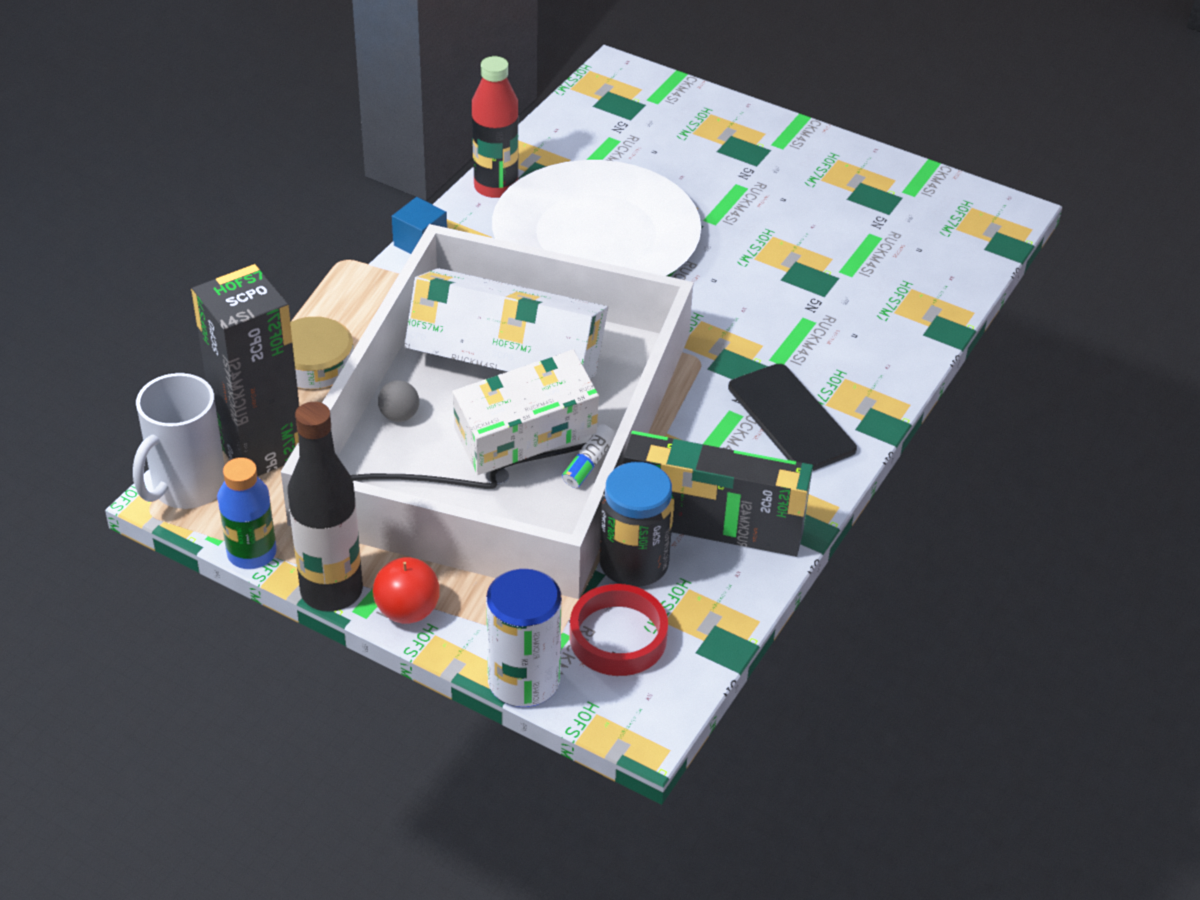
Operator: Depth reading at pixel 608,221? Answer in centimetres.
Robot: 226 centimeters
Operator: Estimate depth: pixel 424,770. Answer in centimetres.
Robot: 265 centimeters
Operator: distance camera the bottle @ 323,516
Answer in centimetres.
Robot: 174 centimeters
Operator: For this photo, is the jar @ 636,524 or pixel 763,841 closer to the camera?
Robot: the jar @ 636,524
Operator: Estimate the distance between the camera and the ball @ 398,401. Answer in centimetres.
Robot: 198 centimeters
